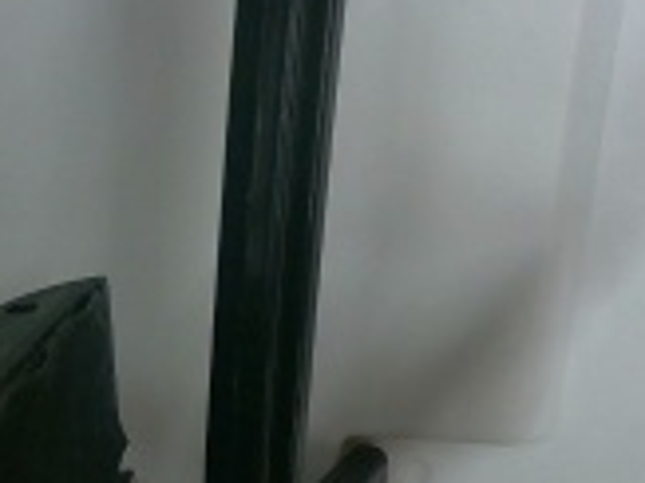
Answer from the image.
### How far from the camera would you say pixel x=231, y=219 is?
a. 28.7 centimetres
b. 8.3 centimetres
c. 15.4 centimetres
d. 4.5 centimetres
b

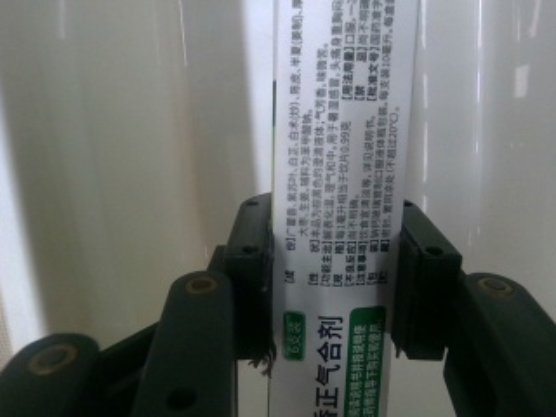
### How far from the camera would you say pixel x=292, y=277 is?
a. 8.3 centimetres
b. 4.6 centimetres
a

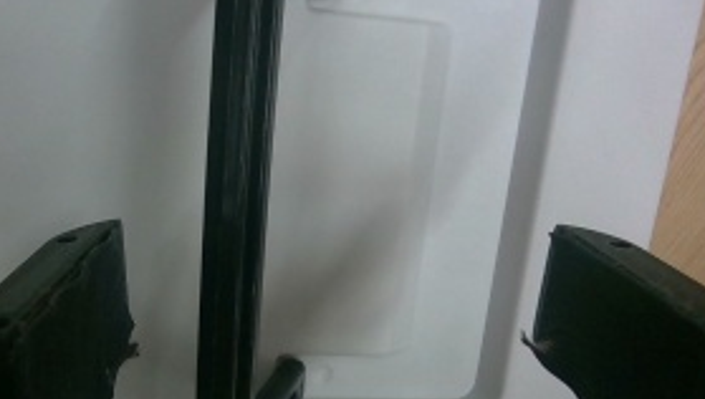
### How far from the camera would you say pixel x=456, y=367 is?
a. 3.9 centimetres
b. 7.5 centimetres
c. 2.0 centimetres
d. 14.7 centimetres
d

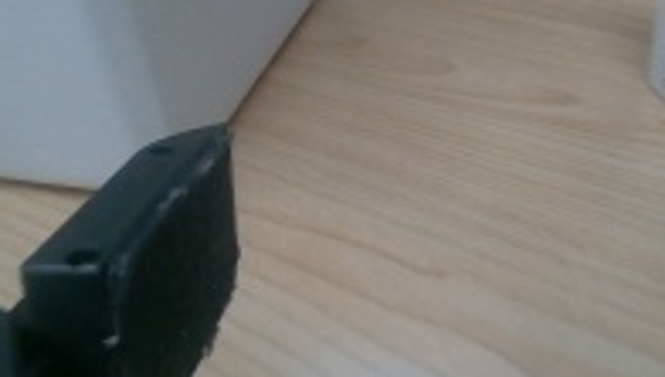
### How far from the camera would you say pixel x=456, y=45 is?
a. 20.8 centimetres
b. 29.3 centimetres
b

